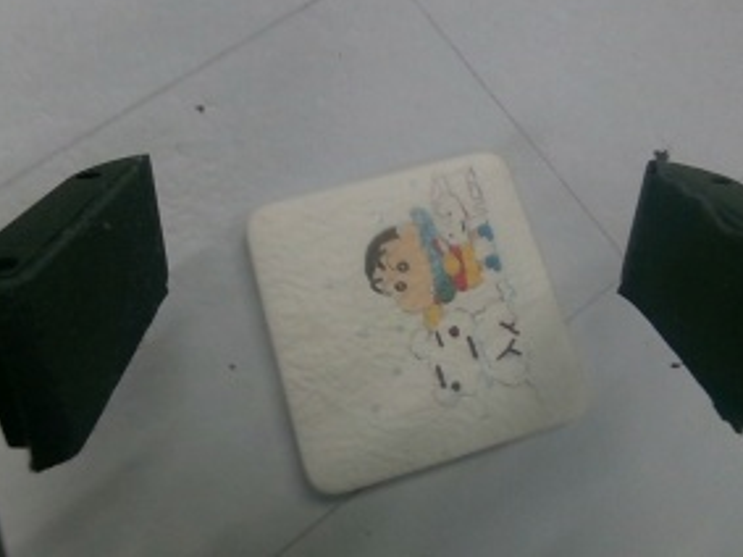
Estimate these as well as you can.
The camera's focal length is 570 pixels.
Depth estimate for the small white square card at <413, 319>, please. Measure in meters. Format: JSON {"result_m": 0.117}
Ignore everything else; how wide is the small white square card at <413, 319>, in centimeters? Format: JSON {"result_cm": 5.9}
